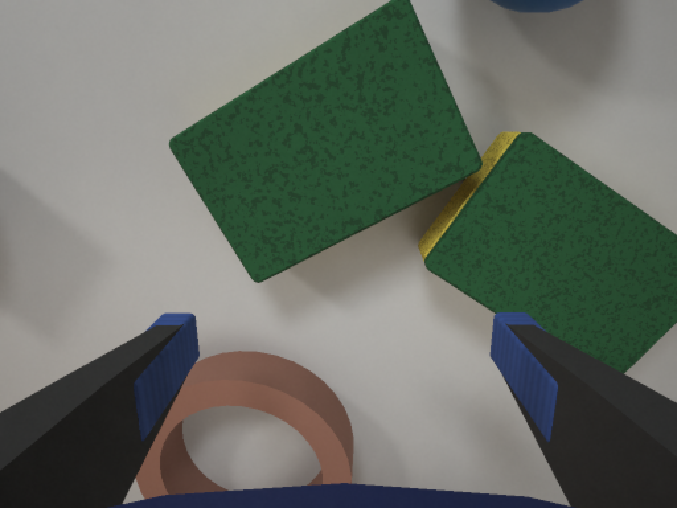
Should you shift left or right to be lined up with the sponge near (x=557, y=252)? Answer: right
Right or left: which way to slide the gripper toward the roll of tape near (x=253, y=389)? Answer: left
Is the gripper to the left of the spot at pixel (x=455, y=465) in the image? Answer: Yep
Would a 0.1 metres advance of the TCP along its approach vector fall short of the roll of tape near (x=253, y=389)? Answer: Nope
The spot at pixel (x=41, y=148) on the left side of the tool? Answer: Yep
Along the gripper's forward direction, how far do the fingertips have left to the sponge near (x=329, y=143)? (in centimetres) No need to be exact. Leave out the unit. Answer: 4
